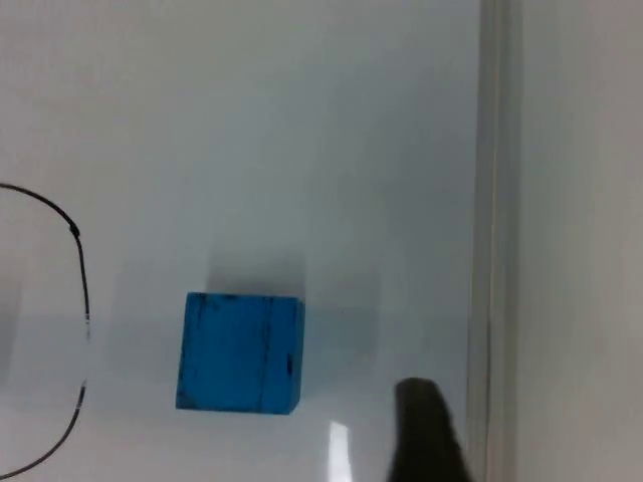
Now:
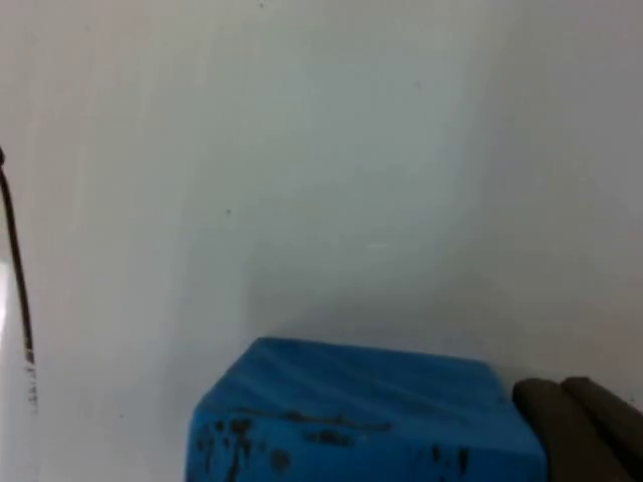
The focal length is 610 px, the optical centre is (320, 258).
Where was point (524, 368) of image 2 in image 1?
[311, 297]
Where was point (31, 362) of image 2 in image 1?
[88, 319]
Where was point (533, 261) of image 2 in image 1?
[311, 251]
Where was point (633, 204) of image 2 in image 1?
[349, 225]
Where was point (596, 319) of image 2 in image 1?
[338, 273]
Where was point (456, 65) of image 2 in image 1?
[274, 173]
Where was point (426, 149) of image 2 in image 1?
[264, 207]
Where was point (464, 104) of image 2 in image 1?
[278, 189]
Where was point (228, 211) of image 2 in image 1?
[180, 239]
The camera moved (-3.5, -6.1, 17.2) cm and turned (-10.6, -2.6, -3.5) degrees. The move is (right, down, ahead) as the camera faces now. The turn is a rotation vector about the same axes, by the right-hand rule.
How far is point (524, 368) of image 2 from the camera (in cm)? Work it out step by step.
In image 1: (311, 297)
Lens distortion: small
With the camera's turn undone = (311, 297) rotated by (10.6, 2.6, 3.5) degrees = (340, 184)
Shift in x = 340 - 524 = -184 px
Pixels from centre = 340 - 320 = 20 px
Depth = (focal length × move right - pixels from centre × move ahead) / shift = (610 × (-3.5) - 20 × 17.2) / (-184) = (-2135 - 344) / (-184) = -2479 / (-184) = 13.5 cm
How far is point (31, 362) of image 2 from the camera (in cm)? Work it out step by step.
In image 1: (88, 319)
Lens distortion: small
With the camera's turn undone = (88, 319) rotated by (10.6, 2.6, 3.5) degrees = (119, 193)
Shift in y = 193 - 362 = -169 px
Pixels from centre = 193 - 258 = -65 px
Depth = (focal length × move down - pixels from centre × move ahead) / shift = (610 × (-6.1) - (-65) × 17.2) / (-169) = (-3721 - (-1118)) / (-169) = -2603 / (-169) = 15.4 cm
